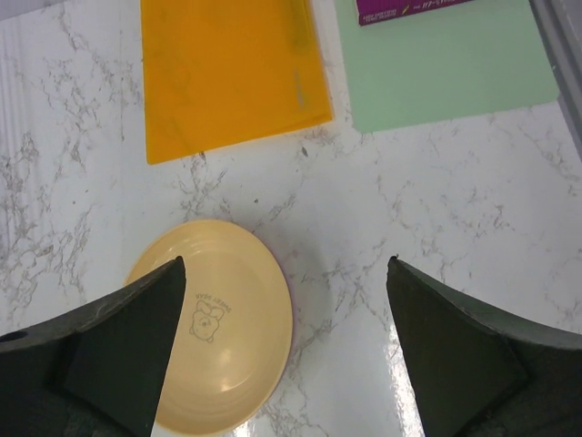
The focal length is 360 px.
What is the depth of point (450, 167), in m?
0.381
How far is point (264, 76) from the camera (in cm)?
44.6
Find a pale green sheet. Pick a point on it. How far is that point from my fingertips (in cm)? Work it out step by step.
Where the fingertips would meet: at (284, 269), depth ≈ 14.9 cm
Pale green sheet: at (469, 58), depth ≈ 40.6 cm
Forward = object depth - fingertip depth = 40.6 - 14.9 = 25.7 cm
Right of the fingertips ≈ 21.0 cm
Down from the fingertips ≈ -20.5 cm
Total distance = √(forward² + right² + down²) = √(25.7² + 21.0² + (-20.5)²) = 39.0 cm
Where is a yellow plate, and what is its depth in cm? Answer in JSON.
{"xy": [229, 355], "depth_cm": 37.0}
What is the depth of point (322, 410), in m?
0.349
